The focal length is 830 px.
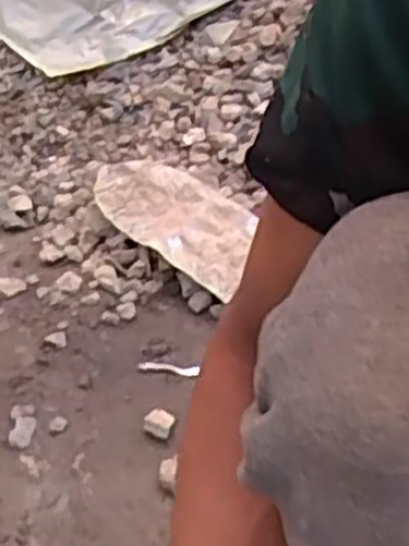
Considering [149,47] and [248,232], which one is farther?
[149,47]

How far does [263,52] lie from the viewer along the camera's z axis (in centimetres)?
112.3

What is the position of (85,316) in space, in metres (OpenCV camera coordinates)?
(-0.133, 0.048, 0.923)

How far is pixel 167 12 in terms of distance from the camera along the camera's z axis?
115.9cm

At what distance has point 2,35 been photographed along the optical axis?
1144mm

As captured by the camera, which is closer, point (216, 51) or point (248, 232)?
point (248, 232)

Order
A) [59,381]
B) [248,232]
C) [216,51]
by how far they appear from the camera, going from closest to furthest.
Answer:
[59,381] < [248,232] < [216,51]

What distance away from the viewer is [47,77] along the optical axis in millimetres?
1134

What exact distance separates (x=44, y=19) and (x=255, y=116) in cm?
34.7

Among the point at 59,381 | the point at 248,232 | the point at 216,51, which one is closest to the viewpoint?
the point at 59,381

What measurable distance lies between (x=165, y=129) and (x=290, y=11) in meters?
0.25

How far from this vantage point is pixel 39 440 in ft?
2.50

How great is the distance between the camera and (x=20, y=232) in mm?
1048

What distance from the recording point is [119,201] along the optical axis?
3.246ft

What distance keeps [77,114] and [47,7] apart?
7.10 inches

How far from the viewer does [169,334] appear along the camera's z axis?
0.89m

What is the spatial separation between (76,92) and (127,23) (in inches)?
4.96

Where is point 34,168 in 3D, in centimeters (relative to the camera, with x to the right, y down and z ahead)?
(-23.4, -14.4, 111.5)

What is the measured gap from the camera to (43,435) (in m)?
0.77

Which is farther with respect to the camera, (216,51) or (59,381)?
(216,51)

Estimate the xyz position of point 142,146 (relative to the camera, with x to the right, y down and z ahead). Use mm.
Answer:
(-82, -166, 1075)

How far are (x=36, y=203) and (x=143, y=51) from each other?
0.894ft

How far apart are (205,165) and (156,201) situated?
92 millimetres
